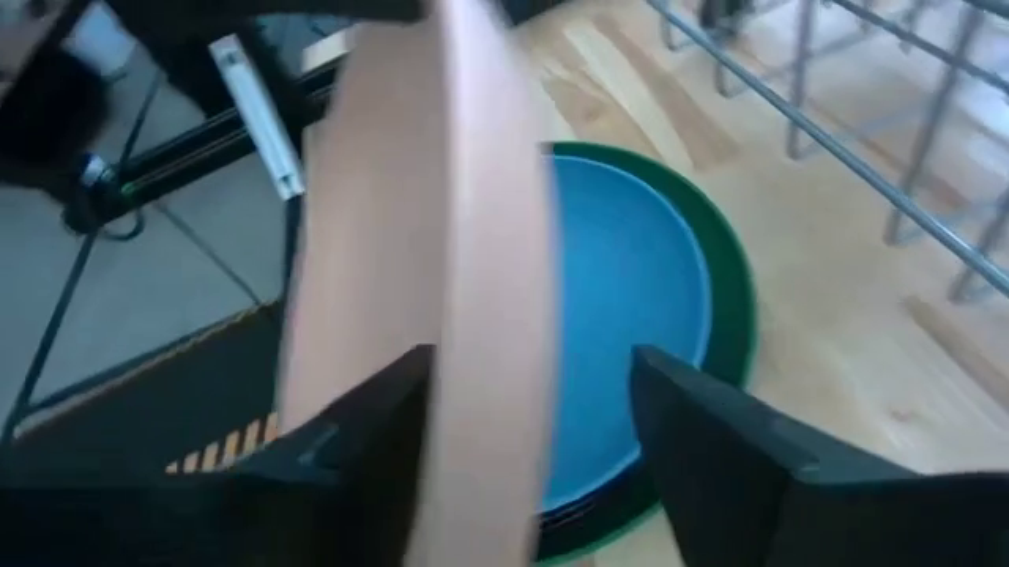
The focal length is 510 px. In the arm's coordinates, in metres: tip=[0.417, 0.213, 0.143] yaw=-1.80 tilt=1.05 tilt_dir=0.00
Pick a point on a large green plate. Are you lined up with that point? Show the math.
Large green plate: pixel (729, 337)
Where the gripper would land, going straight down: (637, 495)
Error right in the picture: about 0.047 m
Error up in the picture: about 0.061 m
Picture right, in the arm's axes = (cos(yaw), sin(yaw)) = (cos(-1.80), sin(-1.80)) = (-0.227, -0.974)
Picture up, in the arm's axes = (-sin(yaw), cos(yaw)) = (0.974, -0.227)
Move = error right * picture right + error up * picture up = 0.047 * (-0.227, -0.974) + 0.061 * (0.974, -0.227) = (0.049, -0.060) m
Goal = tip + move = (0.417, 0.213) + (0.049, -0.060) = (0.466, 0.153) m
Distance to move = sqrt(0.049^2 + (-0.060)^2) = 0.077 m
Lined up (within 0.02 m)? 0.077 >= 0.02, so no
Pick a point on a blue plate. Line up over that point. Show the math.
Blue plate: pixel (631, 317)
Where the gripper would land, going straight down: (637, 495)
Error right in the picture: about 0.009 m
Error up in the picture: about 0.076 m
Picture right, in the arm's axes = (cos(yaw), sin(yaw)) = (cos(-1.80), sin(-1.80)) = (-0.227, -0.974)
Picture up, in the arm's axes = (-sin(yaw), cos(yaw)) = (0.974, -0.227)
Move = error right * picture right + error up * picture up = 0.009 * (-0.227, -0.974) + 0.076 * (0.974, -0.227) = (0.072, -0.026) m
Goal = tip + move = (0.417, 0.213) + (0.072, -0.026) = (0.489, 0.187) m
Distance to move = sqrt(0.072^2 + (-0.026)^2) = 0.077 m
Lined up before moving (within 0.02 m)? 0.077 >= 0.02, so no
